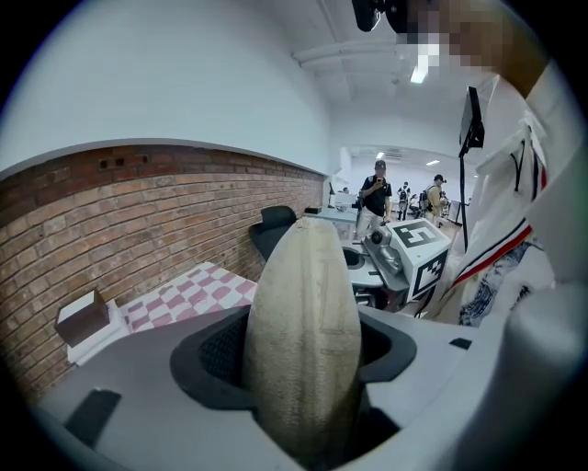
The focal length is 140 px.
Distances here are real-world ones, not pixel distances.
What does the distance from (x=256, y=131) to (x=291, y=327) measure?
1128mm

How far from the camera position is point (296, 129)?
4.130 feet

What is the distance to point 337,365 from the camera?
0.061 metres

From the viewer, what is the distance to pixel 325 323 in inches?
2.92

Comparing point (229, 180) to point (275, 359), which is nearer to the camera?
point (275, 359)

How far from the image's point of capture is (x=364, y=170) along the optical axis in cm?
367.9

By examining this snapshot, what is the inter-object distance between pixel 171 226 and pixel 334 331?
2.752ft

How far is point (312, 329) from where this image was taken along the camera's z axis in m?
0.073

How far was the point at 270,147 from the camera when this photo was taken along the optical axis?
0.984 m

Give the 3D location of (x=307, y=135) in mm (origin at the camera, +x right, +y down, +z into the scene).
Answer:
(171, -1307, 1513)

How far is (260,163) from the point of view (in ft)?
3.591

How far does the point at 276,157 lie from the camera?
109.3cm

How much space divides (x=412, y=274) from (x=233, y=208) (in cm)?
103.4

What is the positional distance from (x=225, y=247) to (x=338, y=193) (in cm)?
270.1

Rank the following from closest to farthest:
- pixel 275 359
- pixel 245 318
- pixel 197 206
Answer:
pixel 275 359, pixel 245 318, pixel 197 206

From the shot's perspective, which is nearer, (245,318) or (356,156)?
(245,318)

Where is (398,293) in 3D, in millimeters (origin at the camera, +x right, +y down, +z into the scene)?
(116, 61, 127)

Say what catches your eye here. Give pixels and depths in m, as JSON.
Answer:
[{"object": "case", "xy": [306, 340], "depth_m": 0.070}]
